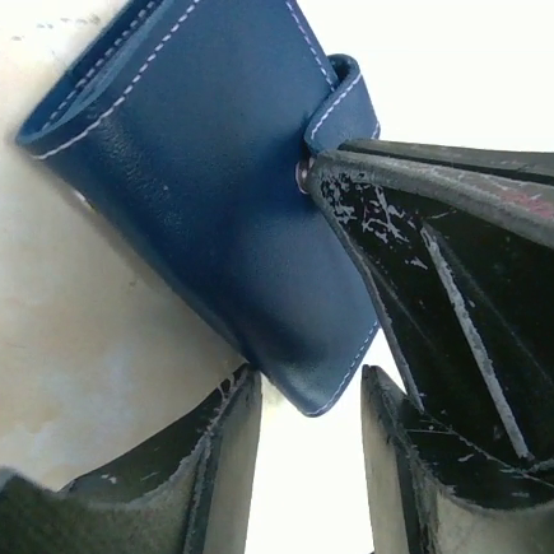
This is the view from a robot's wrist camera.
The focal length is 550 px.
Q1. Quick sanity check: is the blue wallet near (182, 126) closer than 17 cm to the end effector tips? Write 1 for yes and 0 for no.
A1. 1

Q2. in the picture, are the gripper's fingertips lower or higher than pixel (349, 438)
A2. higher

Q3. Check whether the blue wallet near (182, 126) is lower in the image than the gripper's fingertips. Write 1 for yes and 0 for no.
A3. 0

